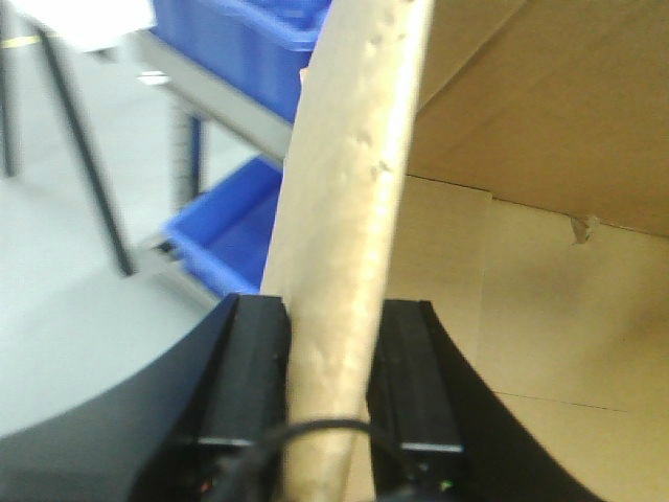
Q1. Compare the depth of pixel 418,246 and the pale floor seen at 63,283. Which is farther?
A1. Probably the pale floor seen at 63,283.

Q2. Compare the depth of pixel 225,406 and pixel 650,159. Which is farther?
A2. Probably pixel 650,159.

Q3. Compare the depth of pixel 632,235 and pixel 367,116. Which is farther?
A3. Probably pixel 632,235.

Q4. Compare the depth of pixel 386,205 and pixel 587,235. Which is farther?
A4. Probably pixel 587,235.

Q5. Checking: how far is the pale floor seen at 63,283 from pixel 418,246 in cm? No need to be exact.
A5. Somewhere around 129 centimeters.

